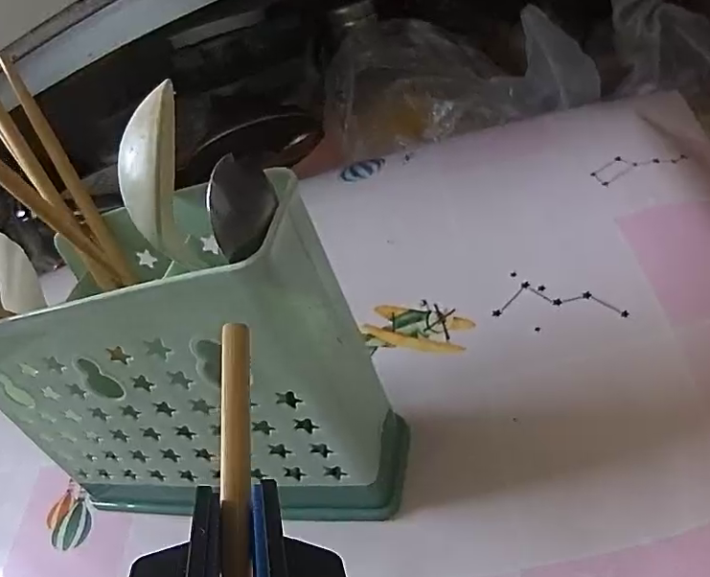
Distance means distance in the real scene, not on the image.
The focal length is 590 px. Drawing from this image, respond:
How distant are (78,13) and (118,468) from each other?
32.3cm

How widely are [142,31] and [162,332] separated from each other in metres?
0.342

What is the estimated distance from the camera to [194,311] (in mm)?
179

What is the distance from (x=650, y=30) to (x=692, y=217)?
29.0cm

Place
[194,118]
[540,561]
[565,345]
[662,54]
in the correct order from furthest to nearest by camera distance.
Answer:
1. [194,118]
2. [662,54]
3. [565,345]
4. [540,561]

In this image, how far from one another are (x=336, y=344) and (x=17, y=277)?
0.182 meters

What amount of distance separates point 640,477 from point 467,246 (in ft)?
0.628

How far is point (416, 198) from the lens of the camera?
435 millimetres

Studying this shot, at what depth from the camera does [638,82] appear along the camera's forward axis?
20.06 inches

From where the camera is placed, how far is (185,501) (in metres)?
0.276

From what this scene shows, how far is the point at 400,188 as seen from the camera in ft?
1.489

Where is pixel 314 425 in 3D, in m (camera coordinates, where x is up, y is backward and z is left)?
(-0.051, -0.215, 0.014)

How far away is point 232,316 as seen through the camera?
178mm

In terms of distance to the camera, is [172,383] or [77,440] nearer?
[172,383]

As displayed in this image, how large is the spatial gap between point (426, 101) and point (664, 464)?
0.398 m

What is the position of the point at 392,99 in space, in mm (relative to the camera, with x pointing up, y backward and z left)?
(178, -537, -40)

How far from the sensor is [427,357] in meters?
0.314

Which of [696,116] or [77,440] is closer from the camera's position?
[77,440]

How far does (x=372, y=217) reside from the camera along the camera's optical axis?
433 mm

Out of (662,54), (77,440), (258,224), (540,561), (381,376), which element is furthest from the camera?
(662,54)

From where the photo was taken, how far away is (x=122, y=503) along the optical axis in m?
0.293

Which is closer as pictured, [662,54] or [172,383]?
[172,383]

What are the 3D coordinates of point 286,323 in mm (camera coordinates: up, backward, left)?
(-11, -180, 21)
